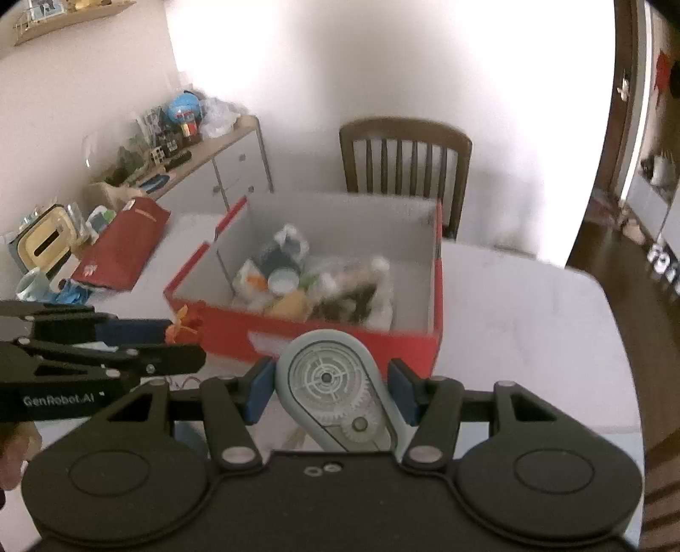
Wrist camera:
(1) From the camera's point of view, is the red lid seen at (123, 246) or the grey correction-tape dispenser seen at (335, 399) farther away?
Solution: Farther: the red lid
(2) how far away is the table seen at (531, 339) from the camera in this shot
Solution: About 13.3 inches.
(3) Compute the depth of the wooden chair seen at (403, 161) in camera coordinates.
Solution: That's 41.1 inches.
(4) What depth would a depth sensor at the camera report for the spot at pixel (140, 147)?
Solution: 33.4 inches, roughly.
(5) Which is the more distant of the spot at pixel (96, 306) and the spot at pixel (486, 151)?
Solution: The farther one is the spot at pixel (486, 151).
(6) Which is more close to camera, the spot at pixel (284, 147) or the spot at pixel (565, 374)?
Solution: The spot at pixel (565, 374) sits closer.
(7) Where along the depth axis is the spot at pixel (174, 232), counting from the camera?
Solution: I'd estimate 24.0 inches.
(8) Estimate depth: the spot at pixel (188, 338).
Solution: About 7.3 inches.
